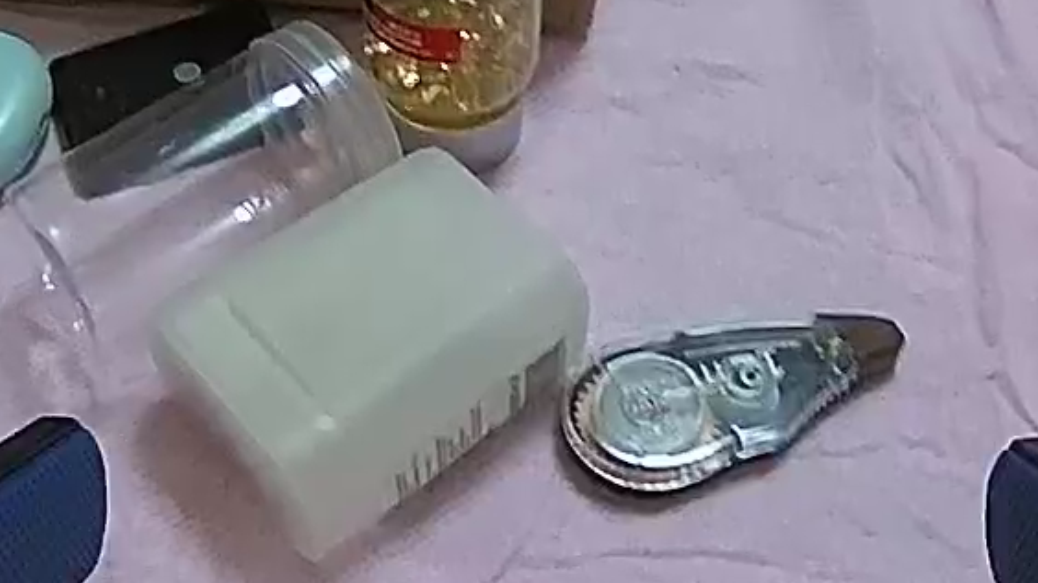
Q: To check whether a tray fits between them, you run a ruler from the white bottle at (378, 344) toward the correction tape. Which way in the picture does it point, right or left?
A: right
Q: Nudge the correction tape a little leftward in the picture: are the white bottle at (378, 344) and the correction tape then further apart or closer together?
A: closer together
